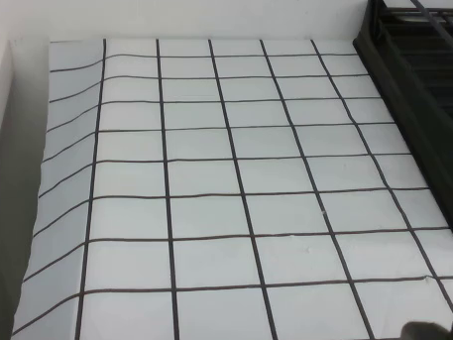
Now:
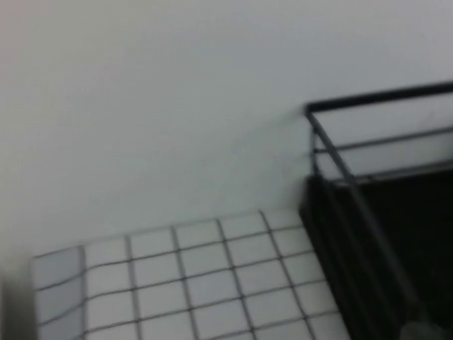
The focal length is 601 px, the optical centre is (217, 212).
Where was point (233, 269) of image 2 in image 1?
[274, 78]
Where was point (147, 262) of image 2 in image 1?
[176, 60]
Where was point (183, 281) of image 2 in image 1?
[216, 79]
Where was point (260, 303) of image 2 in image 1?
[303, 107]
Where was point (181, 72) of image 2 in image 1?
out of view
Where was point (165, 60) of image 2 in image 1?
out of view
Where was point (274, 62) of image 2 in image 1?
out of view
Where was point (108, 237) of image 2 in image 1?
[136, 34]
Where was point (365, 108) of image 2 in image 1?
out of view
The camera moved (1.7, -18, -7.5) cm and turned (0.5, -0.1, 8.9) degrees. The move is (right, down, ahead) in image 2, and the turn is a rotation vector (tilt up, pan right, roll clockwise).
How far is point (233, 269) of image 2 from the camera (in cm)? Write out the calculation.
In image 1: (274, 78)
Lens distortion: small
Corrected for the turn = (274, 78) rotated by (-0.5, 0.1, -8.9) degrees = (254, 76)
Shift in y = 76 - 269 = -193 px
Pixels from centre = 76 - 212 = -136 px
Depth = (focal length × move down - pixels from centre × move ahead) / shift = (601 × (-18) - (-136) × (-7.5)) / (-193) = (-10818 - 1020) / (-193) = -11838 / (-193) = 61.3 cm
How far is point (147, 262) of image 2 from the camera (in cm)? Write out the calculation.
In image 1: (176, 60)
Lens distortion: small
Corrected for the turn = (176, 60) rotated by (-0.5, 0.1, -8.9) degrees = (155, 74)
Shift in y = 74 - 262 = -188 px
Pixels from centre = 74 - 212 = -138 px
Depth = (focal length × move down - pixels from centre × move ahead) / shift = (601 × (-18) - (-138) × (-7.5)) / (-188) = (-10818 - 1035) / (-188) = -11853 / (-188) = 63.0 cm
